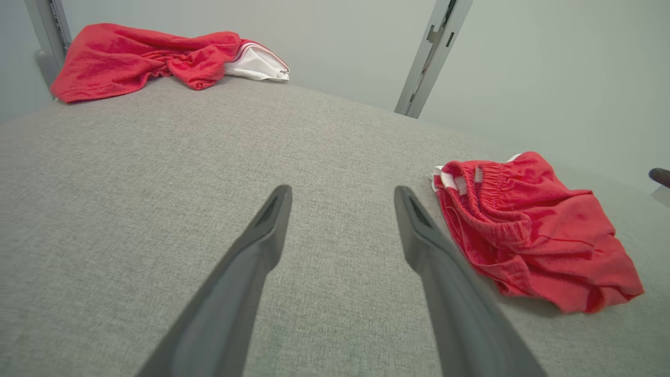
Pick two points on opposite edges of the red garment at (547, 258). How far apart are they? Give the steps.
Physical span: about 13.4 cm
Opposite edges: (494, 162), (576, 311)
Span in pixels = sqrt((576 - 494)^2 + (311 - 162)^2) = 170 px
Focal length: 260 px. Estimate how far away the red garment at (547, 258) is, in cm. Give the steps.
Distance from the camera = focal length * physical span / span in pixels = 260 * 13.4 / 170 = 20.5 cm
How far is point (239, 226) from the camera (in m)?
0.19
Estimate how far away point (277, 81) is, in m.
0.46
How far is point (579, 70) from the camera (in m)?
0.65
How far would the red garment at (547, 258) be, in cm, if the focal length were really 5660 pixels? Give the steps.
Distance from the camera = focal length * physical span / span in pixels = 5660 * 13.4 / 170 = 446.1 cm
